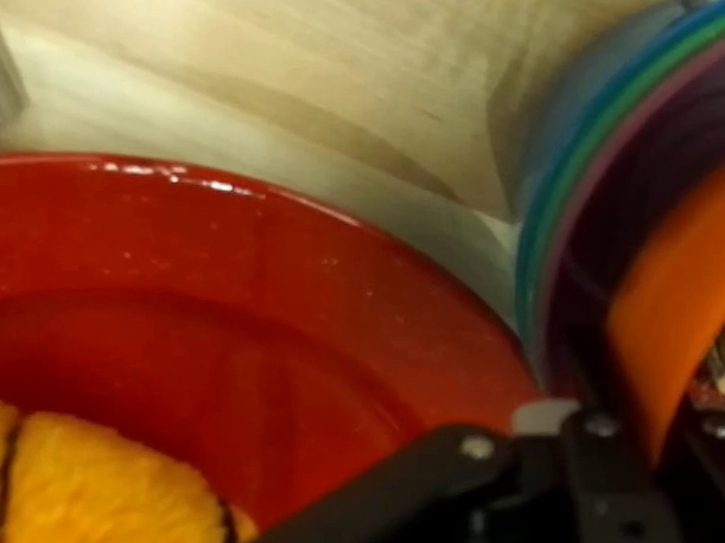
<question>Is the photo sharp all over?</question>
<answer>No, it is rather blurry, especially around the orange object on the right.</answer>
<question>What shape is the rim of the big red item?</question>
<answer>Round and curved</answer>
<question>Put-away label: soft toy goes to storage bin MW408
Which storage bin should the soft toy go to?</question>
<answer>Bin MW408</answer>
<question>What's the length of the vector from the surface at (29,159) to the surface at (292,387)? (Unit: centimeters)</question>
<answer>8.9 centimeters</answer>
<question>What's the distance from my viewpoint to the red plate @ (171,221)? (Unit: centimeters)</question>
<answer>18.8 centimeters</answer>
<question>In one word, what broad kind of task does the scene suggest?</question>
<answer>Manipulation</answer>
<question>Determine the distance from the surface at (681,165) to the spot @ (716,240). (Unit: centimeters)</question>
<answer>7.7 centimeters</answer>
